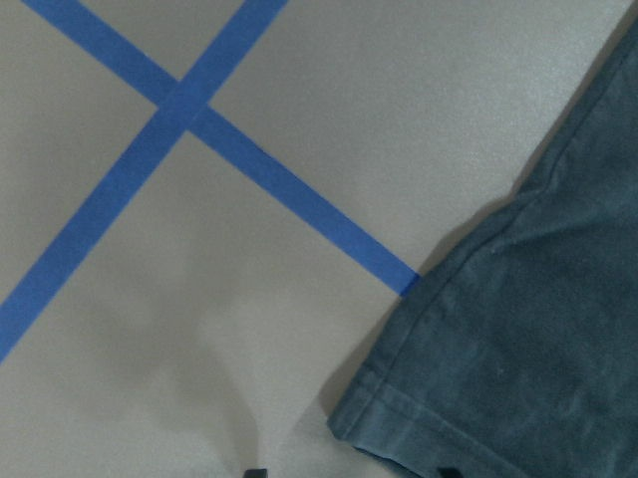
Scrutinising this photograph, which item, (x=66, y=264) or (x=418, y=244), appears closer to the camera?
(x=66, y=264)

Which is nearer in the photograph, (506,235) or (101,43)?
(101,43)

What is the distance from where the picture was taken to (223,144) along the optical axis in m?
0.15

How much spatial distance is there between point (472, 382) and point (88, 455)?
0.14 m

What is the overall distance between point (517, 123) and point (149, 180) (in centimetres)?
12.9

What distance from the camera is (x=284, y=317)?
0.16 m

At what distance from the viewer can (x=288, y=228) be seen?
15.5 centimetres

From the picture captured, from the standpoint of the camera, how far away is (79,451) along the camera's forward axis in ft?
0.48

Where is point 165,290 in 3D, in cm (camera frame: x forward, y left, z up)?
(14.9, 4.9, -1.6)

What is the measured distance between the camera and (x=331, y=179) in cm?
15.6

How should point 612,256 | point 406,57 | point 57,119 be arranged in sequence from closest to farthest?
point 57,119 → point 406,57 → point 612,256

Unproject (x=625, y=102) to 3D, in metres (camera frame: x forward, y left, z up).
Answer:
(0.174, -0.115, 0.053)

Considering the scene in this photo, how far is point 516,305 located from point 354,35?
0.371 ft

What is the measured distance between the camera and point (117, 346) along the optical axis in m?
0.15

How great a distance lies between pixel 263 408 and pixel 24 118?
0.386ft

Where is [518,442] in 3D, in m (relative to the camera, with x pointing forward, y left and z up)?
(0.181, -0.078, -0.079)

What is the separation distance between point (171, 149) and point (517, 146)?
121mm

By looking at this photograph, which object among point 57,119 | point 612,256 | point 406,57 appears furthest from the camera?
point 612,256

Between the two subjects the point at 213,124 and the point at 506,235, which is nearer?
the point at 213,124

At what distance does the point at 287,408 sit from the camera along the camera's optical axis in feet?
0.53

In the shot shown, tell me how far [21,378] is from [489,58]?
0.19 meters

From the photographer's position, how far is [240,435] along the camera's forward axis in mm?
159

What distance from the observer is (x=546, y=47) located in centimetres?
16.8
